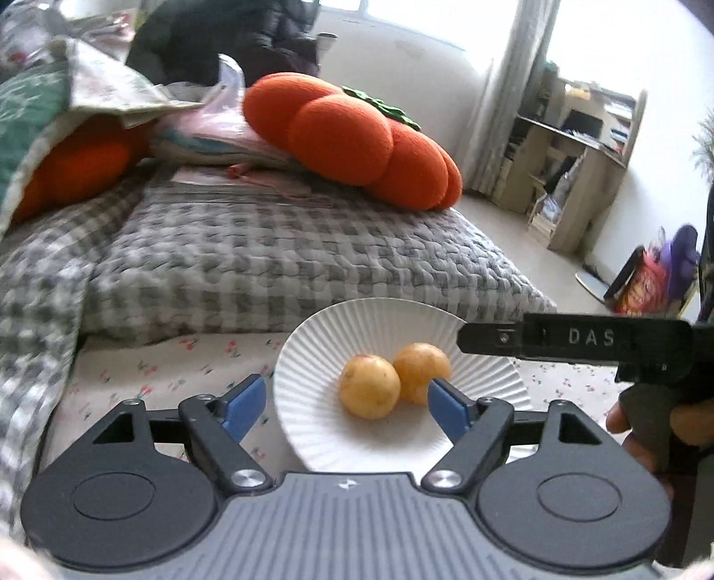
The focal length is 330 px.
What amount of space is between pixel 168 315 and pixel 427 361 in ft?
0.75

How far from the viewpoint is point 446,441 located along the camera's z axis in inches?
9.64

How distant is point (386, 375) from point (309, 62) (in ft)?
3.02

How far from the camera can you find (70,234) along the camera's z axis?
10.38 inches

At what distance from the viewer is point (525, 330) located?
0.14 m

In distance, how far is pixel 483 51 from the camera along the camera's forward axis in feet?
5.56

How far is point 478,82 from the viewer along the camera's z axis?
1.84m

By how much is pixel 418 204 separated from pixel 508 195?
2.10 m

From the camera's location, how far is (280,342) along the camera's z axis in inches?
11.94

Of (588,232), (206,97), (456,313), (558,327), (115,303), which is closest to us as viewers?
(558,327)

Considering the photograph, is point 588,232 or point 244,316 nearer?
point 244,316

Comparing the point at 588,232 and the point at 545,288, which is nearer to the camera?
the point at 545,288

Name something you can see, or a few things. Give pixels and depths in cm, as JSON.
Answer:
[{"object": "white ribbed paper plate", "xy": [313, 357], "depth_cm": 26.2}]

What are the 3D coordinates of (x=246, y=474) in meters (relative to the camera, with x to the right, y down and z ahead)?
(-0.021, 0.036, 0.062)

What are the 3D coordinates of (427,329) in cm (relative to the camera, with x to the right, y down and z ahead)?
(7.8, 2.3, 31.5)

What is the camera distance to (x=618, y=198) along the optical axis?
1443mm

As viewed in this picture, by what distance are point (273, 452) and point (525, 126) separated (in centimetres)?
251.1

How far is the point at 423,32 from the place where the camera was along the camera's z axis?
1610mm
